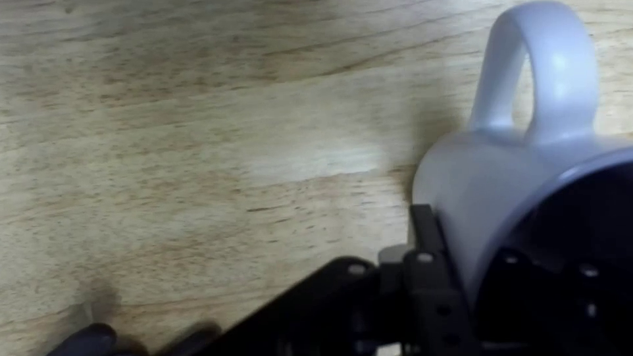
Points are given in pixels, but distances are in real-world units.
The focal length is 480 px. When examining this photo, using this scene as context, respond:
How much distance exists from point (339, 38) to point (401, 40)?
3.0cm

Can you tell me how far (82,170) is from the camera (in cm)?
25.7

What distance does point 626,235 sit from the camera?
15.9 cm

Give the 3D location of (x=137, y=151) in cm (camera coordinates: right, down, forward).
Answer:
(-9.0, -1.3, 25.2)

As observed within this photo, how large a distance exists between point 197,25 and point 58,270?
152 mm

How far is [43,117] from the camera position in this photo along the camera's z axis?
0.251 meters

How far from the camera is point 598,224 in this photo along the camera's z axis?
174 millimetres

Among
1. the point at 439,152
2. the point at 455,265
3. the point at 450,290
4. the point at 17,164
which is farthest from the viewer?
the point at 17,164

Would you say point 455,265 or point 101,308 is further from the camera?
point 101,308

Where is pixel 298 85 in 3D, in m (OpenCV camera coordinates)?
(-0.009, -0.046, 0.239)

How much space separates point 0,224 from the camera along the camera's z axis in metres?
0.267

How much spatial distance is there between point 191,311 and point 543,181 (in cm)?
21.8

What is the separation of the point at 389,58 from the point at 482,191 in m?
0.119

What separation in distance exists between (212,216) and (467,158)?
0.476 ft

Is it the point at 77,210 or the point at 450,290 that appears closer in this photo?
the point at 450,290

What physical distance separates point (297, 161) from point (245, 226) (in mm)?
46

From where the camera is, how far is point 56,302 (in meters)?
0.277

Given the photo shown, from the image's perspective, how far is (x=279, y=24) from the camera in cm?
23.2

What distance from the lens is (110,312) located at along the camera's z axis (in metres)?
0.276

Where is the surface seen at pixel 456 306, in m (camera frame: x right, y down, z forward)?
(0.029, 0.027, 0.097)

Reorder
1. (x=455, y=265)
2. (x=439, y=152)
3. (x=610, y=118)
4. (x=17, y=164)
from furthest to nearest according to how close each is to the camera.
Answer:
1. (x=17, y=164)
2. (x=610, y=118)
3. (x=439, y=152)
4. (x=455, y=265)

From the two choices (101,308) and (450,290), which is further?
(101,308)

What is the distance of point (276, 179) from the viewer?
25.2 cm
